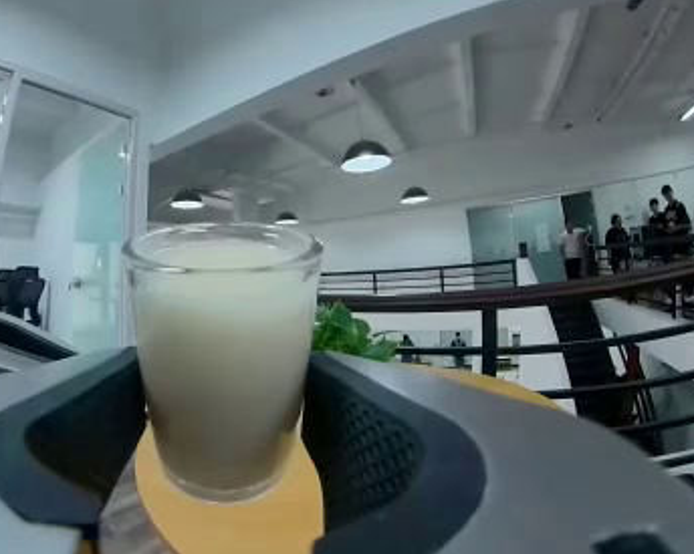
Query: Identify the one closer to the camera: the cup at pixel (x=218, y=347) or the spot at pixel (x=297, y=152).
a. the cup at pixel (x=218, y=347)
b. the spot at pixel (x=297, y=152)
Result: a. the cup at pixel (x=218, y=347)
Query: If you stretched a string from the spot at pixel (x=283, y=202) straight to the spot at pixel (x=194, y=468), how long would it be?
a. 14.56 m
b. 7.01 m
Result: b. 7.01 m
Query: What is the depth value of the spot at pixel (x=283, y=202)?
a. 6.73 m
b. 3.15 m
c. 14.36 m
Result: a. 6.73 m
